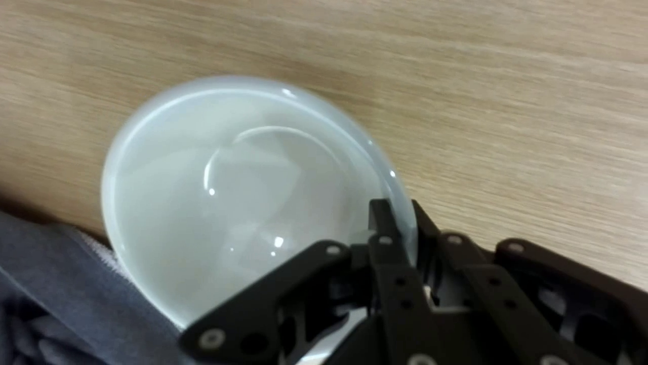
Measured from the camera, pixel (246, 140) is 18 centimeters away.
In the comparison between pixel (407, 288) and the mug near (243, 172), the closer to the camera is pixel (407, 288).
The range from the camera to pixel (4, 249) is 22 centimeters.
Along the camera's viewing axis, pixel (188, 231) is 18 centimeters out.
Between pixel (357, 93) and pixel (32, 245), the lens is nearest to pixel (357, 93).
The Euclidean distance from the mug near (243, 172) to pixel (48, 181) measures 15 centimeters.
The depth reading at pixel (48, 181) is 24 centimeters.
